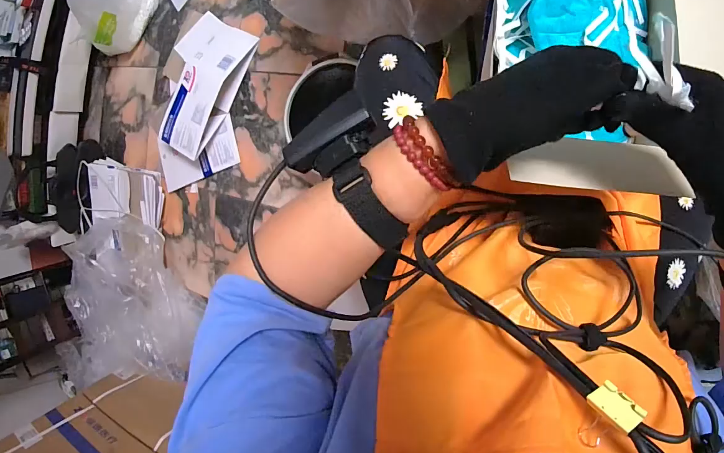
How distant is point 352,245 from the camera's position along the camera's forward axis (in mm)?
265

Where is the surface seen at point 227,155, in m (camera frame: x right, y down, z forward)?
(-0.437, -0.209, 1.159)

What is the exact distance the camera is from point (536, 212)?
40.9cm

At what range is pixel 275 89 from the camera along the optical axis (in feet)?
3.52

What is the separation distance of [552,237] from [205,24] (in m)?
1.17

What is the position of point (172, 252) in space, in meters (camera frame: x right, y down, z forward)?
(-0.708, 0.119, 1.293)

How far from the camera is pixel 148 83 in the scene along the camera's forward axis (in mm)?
1209

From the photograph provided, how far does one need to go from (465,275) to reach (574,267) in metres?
0.11

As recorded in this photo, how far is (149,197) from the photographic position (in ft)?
3.94

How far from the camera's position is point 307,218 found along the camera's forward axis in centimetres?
26.7

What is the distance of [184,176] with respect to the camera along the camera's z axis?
3.930ft

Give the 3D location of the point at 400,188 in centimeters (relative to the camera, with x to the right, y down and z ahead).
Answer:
(2.6, -2.5, 25.0)

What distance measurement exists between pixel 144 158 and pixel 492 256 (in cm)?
136.7

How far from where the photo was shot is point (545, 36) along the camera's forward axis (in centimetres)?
35.1

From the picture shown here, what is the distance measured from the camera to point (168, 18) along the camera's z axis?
114.1 centimetres

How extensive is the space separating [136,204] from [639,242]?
4.592 feet
